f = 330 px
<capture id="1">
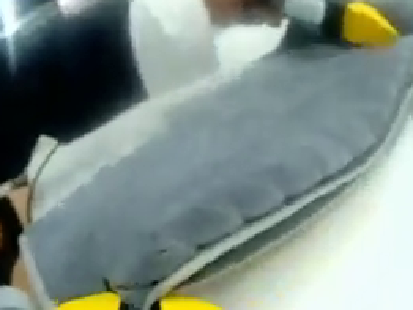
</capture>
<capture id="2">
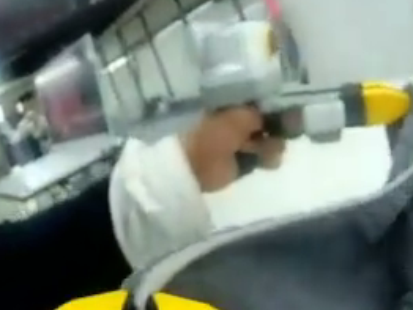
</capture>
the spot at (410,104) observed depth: 9.4 inches
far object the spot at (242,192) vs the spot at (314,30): the spot at (314,30)
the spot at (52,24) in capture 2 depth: 26.5 inches
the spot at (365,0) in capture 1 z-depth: 8.7 inches
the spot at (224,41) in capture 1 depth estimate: 26.8 inches
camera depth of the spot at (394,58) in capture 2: 91.8 inches
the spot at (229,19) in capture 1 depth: 12.8 inches
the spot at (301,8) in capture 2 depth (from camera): 101.1 inches
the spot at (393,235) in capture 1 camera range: 5.1 inches
